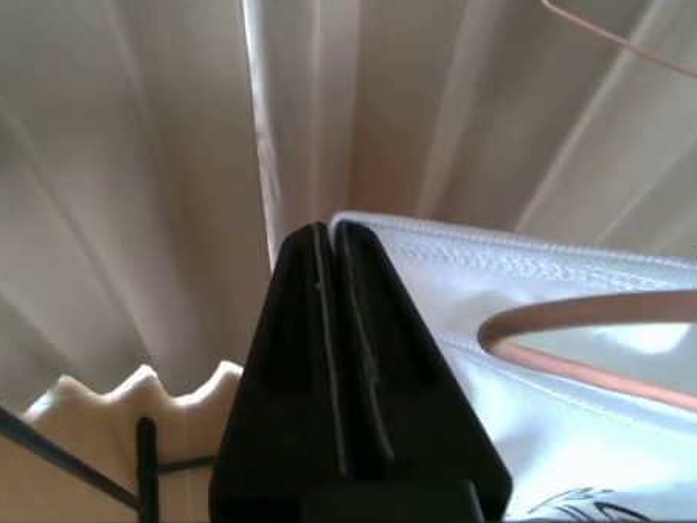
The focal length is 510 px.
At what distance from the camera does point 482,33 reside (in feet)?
1.85

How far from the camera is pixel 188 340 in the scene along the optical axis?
1.02m

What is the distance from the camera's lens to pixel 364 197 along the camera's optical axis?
77.2 cm

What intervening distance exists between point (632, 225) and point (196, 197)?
0.80 metres

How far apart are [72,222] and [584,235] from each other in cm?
86.8

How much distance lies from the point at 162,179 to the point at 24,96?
0.19m

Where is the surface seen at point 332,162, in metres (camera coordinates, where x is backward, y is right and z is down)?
(-0.697, -0.024, -0.136)

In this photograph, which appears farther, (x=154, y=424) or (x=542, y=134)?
(x=154, y=424)

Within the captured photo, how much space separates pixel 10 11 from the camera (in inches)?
16.33

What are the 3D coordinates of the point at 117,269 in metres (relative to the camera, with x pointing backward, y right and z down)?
(-0.764, -0.365, 0.012)

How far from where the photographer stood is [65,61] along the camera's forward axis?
1.538 feet

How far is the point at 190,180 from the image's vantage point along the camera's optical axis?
2.150 feet

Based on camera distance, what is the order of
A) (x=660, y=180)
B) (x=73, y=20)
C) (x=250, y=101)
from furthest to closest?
(x=660, y=180), (x=250, y=101), (x=73, y=20)

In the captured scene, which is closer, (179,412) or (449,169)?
(449,169)

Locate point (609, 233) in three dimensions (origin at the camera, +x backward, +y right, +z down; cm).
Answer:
(-100.5, 48.0, -5.2)

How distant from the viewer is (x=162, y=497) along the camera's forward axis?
1061 millimetres

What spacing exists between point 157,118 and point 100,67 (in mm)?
86

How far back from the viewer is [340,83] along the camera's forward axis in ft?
1.91

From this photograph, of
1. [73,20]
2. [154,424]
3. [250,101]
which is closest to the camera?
[73,20]

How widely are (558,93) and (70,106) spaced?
0.57m

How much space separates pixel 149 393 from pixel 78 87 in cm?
88.3

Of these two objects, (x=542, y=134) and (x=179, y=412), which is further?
(x=179, y=412)

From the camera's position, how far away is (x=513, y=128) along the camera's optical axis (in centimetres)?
70.7
